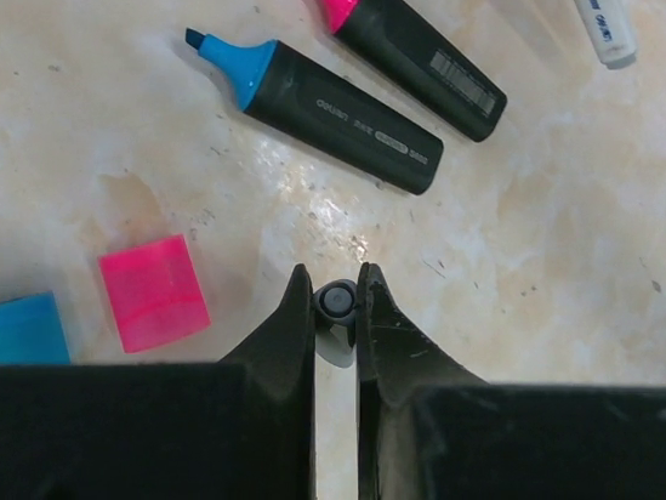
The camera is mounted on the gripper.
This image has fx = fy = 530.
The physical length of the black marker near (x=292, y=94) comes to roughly ten centimetres.
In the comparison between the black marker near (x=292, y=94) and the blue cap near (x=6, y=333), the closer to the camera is the blue cap.
